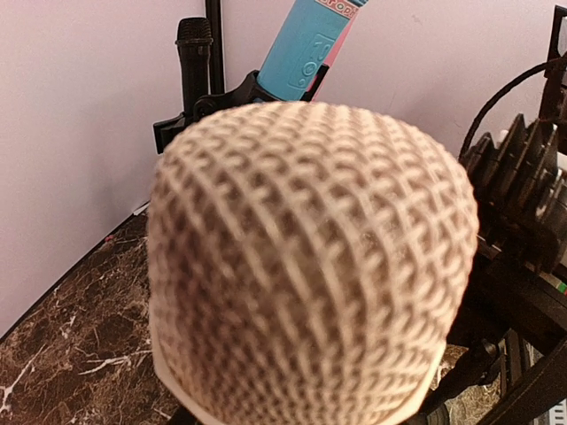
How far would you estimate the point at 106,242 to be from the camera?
52.8cm

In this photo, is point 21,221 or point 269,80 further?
point 21,221

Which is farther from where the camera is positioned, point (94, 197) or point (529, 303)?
point (94, 197)

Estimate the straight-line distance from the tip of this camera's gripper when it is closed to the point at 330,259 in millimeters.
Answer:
68

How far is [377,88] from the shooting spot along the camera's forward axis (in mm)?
647

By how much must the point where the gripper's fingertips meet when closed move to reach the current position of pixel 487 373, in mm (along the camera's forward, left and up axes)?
(80, -161, -69)

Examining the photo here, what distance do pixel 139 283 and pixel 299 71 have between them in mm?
415

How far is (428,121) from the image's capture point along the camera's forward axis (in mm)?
638

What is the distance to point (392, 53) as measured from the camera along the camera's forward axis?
0.587 meters

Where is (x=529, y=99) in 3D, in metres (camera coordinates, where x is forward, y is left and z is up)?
(0.493, -0.580, 0.261)

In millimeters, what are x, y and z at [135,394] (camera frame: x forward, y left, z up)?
(80, 46, -59)

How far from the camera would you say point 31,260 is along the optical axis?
0.400m

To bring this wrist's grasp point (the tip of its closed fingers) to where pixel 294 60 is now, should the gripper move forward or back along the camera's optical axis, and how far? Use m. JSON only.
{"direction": "forward", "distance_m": 0.072}

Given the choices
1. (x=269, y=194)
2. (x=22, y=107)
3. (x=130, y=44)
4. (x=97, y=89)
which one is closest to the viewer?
(x=269, y=194)

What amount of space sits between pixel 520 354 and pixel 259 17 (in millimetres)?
883

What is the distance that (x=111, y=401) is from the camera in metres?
0.065

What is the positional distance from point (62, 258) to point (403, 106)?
795 mm

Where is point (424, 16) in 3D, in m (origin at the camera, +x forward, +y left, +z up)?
(0.508, -0.322, 0.427)

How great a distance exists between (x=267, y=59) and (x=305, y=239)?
0.547ft

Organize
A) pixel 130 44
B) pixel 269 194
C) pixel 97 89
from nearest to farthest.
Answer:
pixel 269 194 → pixel 97 89 → pixel 130 44

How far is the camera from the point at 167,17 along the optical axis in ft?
1.804

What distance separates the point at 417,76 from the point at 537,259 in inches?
24.67

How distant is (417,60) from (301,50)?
0.567 metres

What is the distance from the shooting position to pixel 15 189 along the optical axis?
13.87 inches

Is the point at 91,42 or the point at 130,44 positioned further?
the point at 130,44

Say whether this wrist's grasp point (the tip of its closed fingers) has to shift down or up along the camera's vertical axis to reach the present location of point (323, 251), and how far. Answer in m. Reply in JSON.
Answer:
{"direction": "up", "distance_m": 0.049}

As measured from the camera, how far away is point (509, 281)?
0.104 meters
